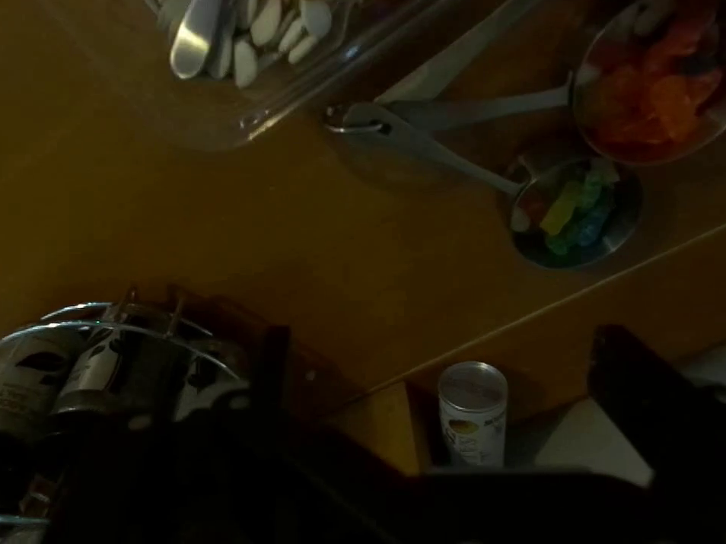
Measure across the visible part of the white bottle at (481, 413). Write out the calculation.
Actual size ≈ 3.8 cm
Opposite edges: (439, 413), (506, 413)
Size in pixels = 506 - 439 = 67 px
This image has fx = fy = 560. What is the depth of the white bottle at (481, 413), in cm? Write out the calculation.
Depth = focal length · actual size / size in pixels = 560 · 3.8 / 67 = 31.8 cm
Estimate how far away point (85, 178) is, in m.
0.278
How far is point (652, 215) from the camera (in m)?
0.290
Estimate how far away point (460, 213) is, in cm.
28.9
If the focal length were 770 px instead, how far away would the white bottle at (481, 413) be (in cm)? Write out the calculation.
Depth = focal length · actual size / size in pixels = 770 · 3.8 / 67 = 43.7 cm
